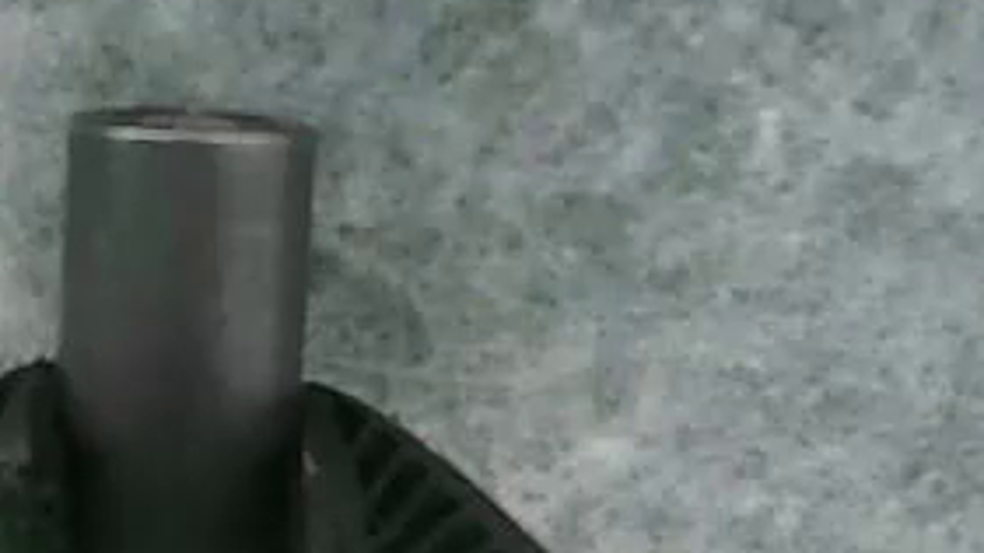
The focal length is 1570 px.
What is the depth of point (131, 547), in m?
0.118
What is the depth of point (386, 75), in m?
0.129
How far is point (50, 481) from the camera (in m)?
0.116
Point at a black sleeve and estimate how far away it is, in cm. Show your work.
Pixel: (183, 257)
Edges: (58, 349), (299, 365)
Apparent span = sqrt((299 - 58)^2 + (365 - 349)^2) = 242 px
True span ≈ 1.8 cm
Distance from the camera = focal length * true span / apparent span = 1570 * 1.8 / 242 = 11.7 cm
